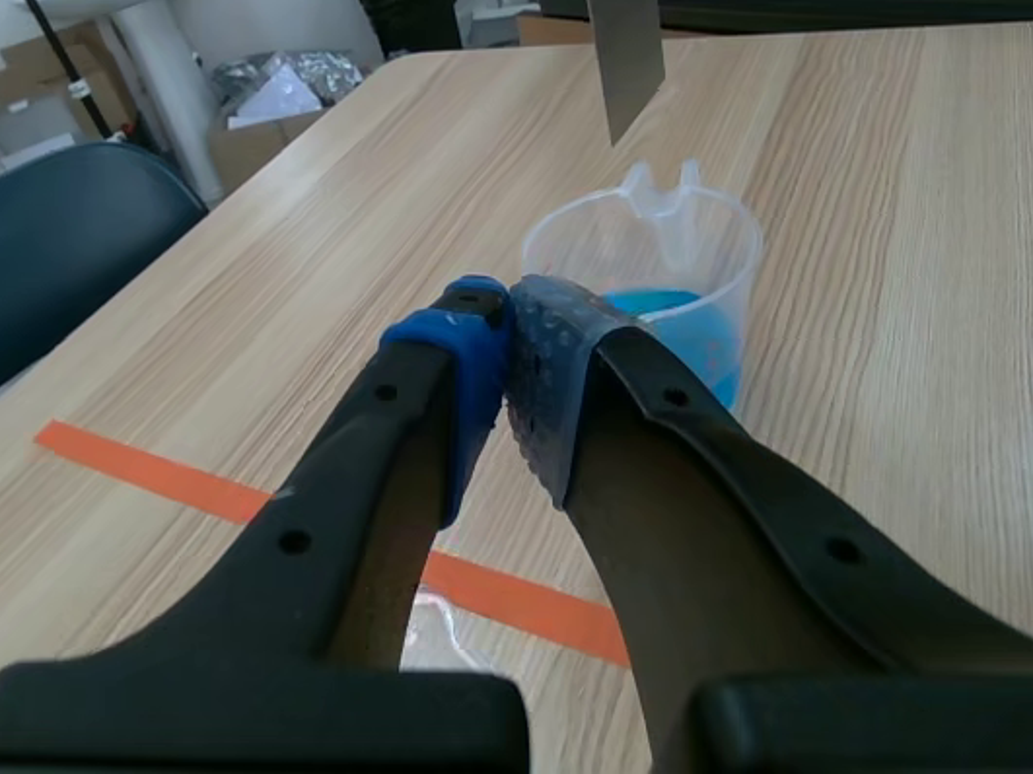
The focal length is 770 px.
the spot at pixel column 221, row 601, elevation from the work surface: 8.8 inches
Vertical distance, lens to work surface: 10.7 inches
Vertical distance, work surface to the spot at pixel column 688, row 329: 2.9 inches
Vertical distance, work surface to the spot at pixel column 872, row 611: 8.4 inches
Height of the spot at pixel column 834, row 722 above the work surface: 8.9 inches
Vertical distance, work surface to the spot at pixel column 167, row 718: 9.2 inches
